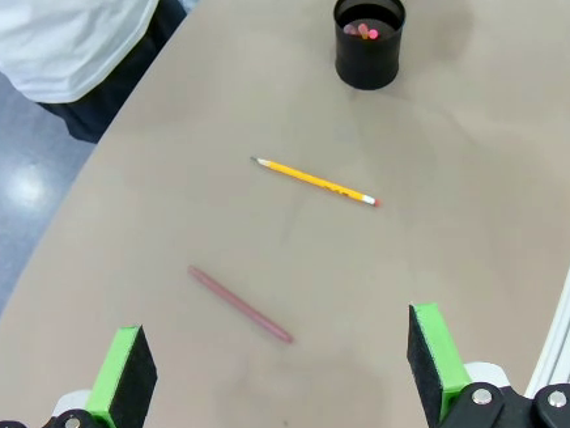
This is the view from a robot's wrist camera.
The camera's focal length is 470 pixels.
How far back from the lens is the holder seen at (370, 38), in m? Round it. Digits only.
0.51
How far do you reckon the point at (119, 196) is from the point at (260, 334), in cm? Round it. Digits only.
25
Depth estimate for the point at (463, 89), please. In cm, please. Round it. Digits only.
56
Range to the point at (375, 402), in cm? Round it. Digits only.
46
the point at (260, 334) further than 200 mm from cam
Yes
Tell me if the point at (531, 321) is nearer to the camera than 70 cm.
Yes
